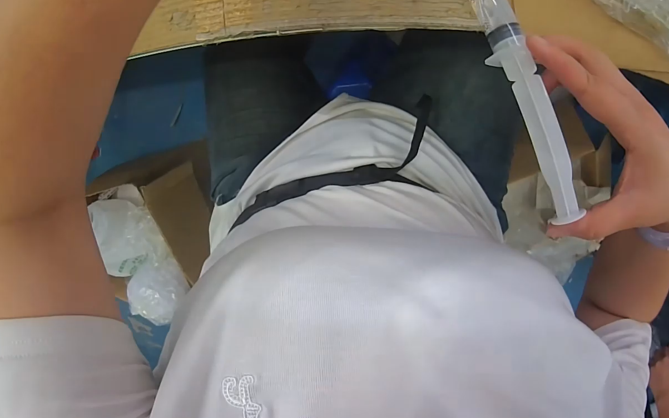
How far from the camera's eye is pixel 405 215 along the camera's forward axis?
0.251m

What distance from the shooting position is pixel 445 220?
25.7 cm

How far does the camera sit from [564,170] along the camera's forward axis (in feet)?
0.492

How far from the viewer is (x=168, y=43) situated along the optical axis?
0.248 m

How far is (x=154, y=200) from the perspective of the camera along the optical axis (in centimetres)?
81.2

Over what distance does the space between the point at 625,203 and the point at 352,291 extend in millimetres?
151

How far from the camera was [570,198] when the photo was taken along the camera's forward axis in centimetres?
15.1

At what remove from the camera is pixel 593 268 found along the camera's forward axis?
0.265m

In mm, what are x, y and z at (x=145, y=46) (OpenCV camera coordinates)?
(-172, -143, 250)

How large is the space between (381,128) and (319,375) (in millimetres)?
248

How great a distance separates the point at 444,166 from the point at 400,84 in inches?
5.36

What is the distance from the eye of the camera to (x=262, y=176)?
0.329 m

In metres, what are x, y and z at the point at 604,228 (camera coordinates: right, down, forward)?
(0.145, 0.015, 0.142)

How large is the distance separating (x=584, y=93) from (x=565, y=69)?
0.58 inches

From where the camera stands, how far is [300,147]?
328 millimetres

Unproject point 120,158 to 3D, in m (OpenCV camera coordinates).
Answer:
(-0.882, -0.189, 1.209)
